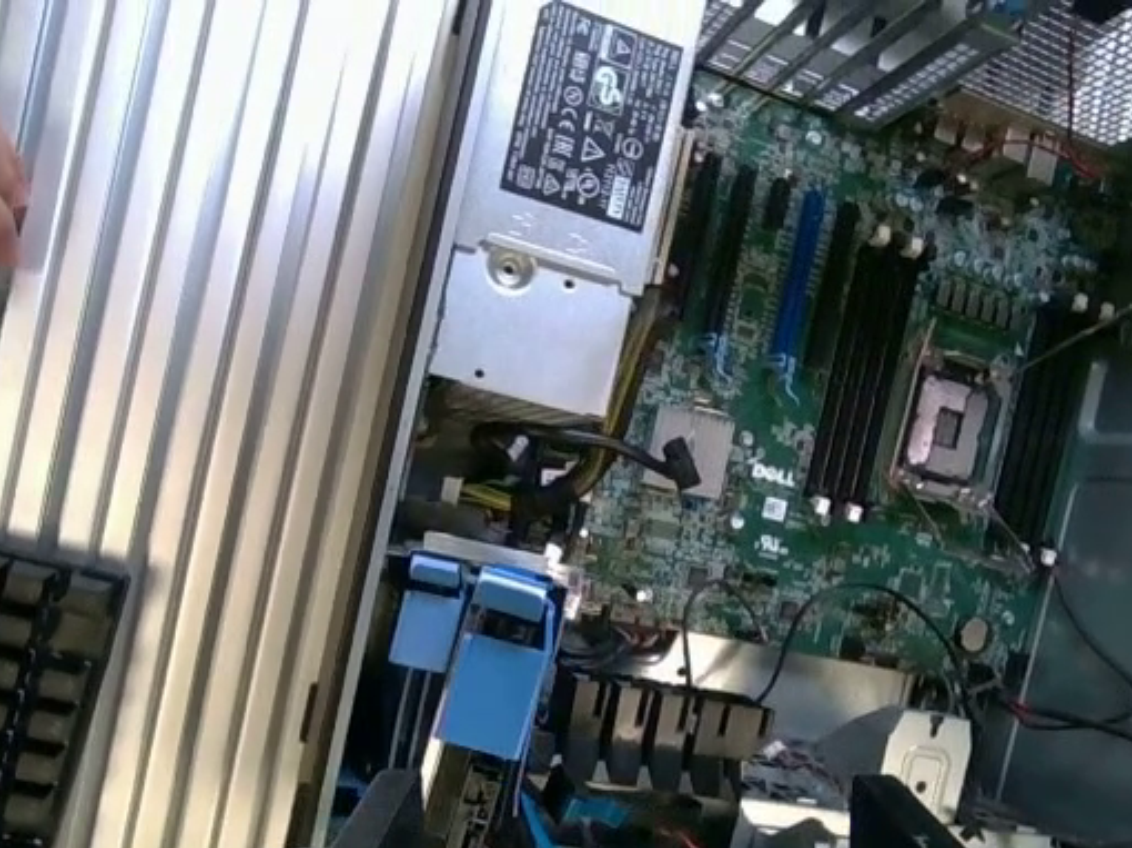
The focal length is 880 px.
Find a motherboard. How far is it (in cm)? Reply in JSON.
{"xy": [880, 289], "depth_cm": 48.5}
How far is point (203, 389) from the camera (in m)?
0.431
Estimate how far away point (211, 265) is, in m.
0.427
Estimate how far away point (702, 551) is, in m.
0.480
